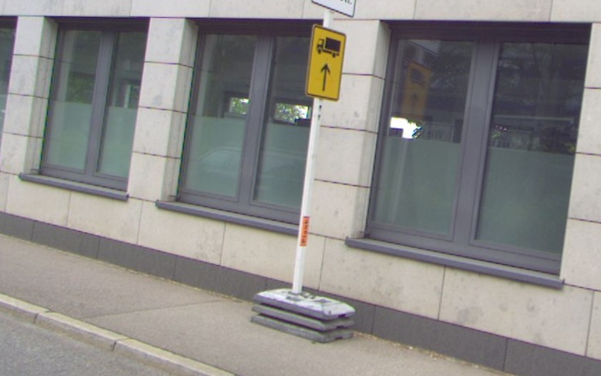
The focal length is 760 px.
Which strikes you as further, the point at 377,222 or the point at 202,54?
the point at 202,54

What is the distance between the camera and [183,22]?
8.91 meters

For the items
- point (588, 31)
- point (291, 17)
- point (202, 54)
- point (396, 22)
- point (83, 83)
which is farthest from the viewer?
point (83, 83)

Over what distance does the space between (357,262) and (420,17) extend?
2210 mm

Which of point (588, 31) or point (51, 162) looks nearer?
point (588, 31)

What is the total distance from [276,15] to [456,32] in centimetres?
205

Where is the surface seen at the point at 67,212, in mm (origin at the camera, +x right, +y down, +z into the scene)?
(-2744, 283, 10092)

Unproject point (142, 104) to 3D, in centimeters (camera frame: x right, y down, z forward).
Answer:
(-174, -92, 928)

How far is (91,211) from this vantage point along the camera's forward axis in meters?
9.79

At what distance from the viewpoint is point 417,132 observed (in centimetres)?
702

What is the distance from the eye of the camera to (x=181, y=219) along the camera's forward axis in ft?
28.6

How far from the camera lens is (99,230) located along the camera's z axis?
31.6 ft

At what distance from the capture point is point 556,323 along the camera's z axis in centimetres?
572

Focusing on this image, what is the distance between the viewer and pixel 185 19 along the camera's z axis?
8.90 metres

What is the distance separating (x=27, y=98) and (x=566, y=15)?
7.45 m

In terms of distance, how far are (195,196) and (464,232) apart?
3478 millimetres

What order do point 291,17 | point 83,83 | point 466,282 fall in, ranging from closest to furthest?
point 466,282 → point 291,17 → point 83,83

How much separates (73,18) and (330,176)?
16.0ft

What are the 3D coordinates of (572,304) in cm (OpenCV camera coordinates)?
(209, 87, 564)

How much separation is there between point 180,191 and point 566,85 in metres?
4.97

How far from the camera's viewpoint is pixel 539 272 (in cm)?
598

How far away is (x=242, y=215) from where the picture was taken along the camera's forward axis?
822 centimetres

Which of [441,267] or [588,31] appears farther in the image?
[441,267]
